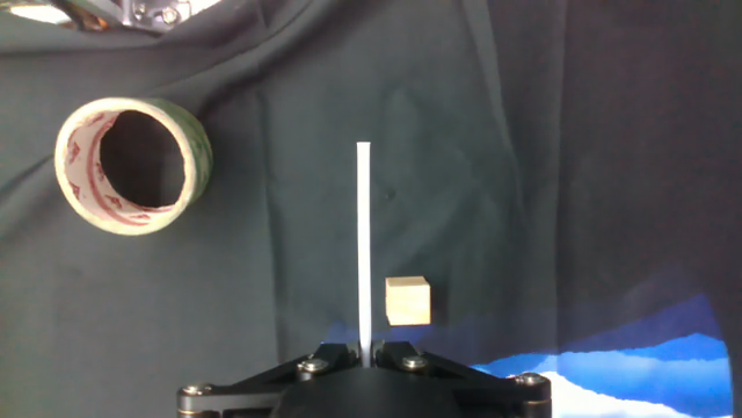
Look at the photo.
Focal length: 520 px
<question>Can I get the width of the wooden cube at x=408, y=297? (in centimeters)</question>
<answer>3.2 cm.</answer>
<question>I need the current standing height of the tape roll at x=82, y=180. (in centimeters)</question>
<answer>6.6 cm.</answer>
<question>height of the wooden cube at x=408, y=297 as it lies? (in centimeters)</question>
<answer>2.7 cm.</answer>
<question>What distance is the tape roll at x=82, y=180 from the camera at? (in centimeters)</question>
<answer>34.9 cm.</answer>
